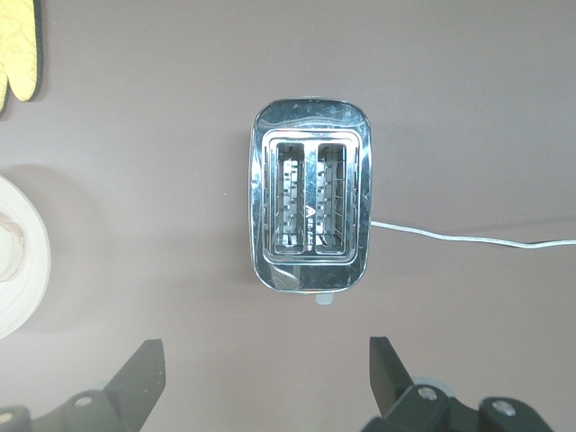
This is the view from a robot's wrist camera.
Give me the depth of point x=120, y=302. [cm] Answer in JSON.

{"answer_cm": 63.2}

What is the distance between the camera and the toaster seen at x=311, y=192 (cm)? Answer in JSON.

{"answer_cm": 44.0}

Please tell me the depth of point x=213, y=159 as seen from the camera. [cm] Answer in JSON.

{"answer_cm": 60.6}

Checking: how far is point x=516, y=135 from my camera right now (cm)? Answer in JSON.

{"answer_cm": 60.7}

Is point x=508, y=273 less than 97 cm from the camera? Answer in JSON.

{"answer": true}

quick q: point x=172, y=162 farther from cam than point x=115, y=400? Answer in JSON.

{"answer": true}

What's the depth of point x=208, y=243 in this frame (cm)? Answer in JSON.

{"answer_cm": 62.1}

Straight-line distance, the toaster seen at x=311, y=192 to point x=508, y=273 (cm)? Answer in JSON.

{"answer_cm": 44.0}

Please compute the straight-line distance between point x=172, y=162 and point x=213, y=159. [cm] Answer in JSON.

{"answer_cm": 7.1}

